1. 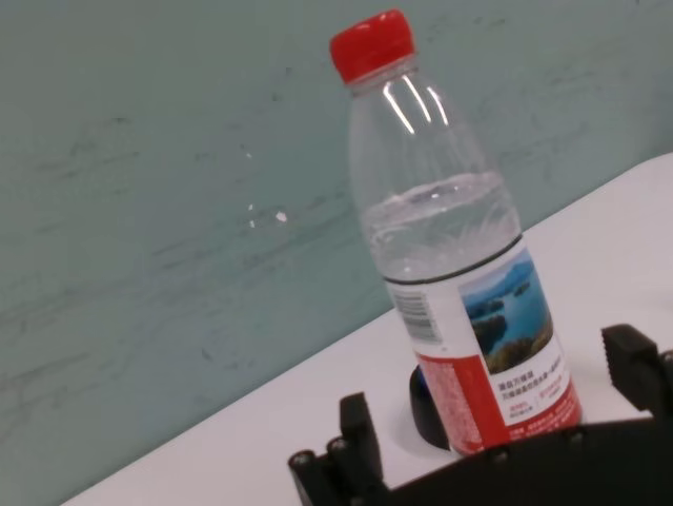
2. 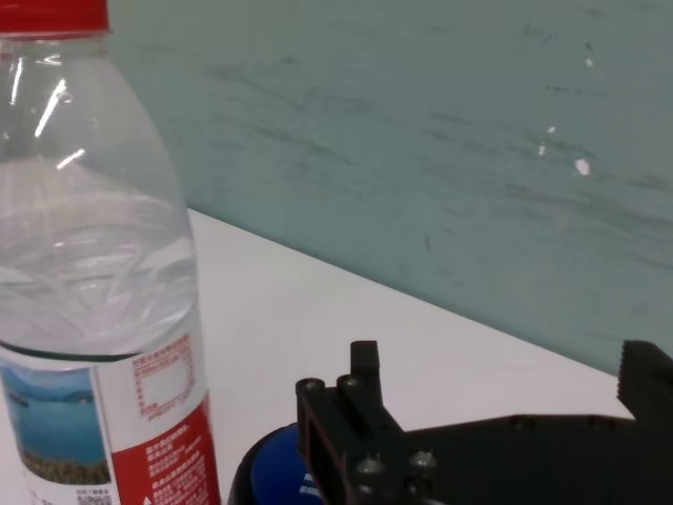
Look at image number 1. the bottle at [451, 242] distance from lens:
24.6 cm
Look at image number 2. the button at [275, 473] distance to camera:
26.3 cm
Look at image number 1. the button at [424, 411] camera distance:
36.2 cm
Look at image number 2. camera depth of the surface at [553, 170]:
38.9 cm
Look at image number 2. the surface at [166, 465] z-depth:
20.5 cm
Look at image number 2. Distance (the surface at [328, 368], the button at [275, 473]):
14.0 cm
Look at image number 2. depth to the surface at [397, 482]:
10.6 cm
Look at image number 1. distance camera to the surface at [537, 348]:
26.2 cm
